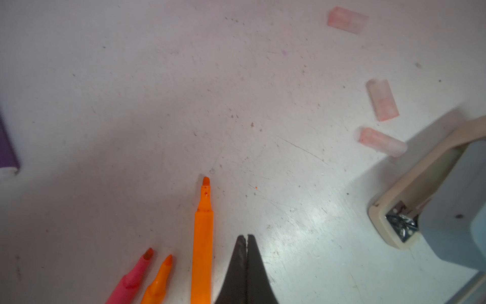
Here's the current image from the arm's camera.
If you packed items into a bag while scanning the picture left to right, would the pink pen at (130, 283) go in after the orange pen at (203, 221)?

no

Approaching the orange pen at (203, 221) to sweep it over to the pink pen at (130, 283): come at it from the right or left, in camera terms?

right

